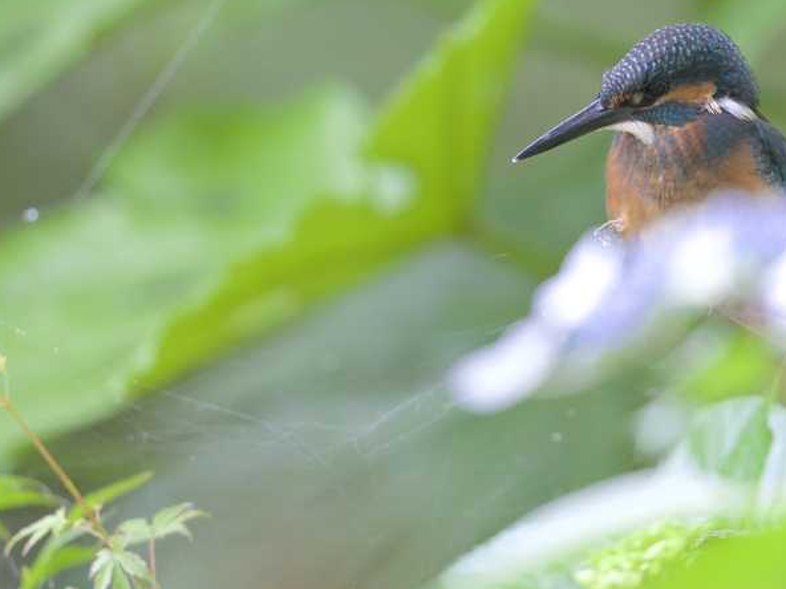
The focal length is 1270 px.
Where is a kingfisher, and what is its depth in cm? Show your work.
Position in the image: (679, 129)
Opposite edges: (513, 158), (780, 131)
Size in the image = sqrt((780 - 513)^2 + (158 - 131)^2) = 268 px
Physical size ≈ 4.8 cm
Depth = focal length * physical size / size in the image = 1270 * 4.8 / 268 = 22.7 cm
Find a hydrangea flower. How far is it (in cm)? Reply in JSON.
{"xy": [726, 267], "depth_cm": 22.2}
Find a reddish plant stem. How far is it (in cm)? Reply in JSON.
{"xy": [33, 441], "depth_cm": 31.8}
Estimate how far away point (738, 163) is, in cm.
22.5
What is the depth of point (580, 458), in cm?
25.0
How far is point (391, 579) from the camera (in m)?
0.260
